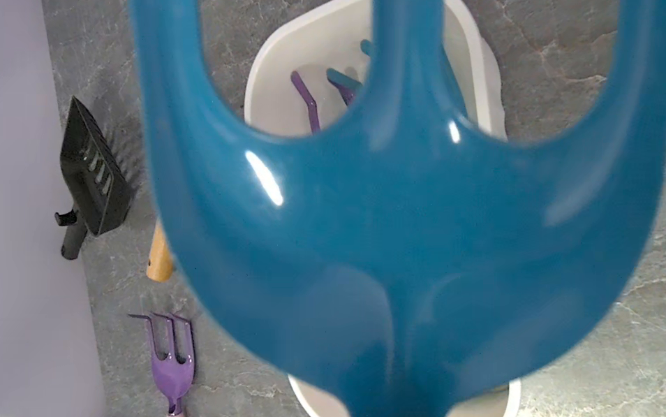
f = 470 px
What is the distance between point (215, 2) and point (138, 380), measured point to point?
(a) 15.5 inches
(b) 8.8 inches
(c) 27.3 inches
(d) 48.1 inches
a
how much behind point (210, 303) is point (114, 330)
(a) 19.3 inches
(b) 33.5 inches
a
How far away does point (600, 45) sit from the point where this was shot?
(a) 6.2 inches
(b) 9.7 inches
b
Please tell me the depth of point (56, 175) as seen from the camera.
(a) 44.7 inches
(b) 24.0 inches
b
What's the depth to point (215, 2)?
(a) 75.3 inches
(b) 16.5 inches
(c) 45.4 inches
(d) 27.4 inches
b
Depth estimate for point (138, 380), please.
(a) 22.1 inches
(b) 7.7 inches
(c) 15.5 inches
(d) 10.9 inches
a
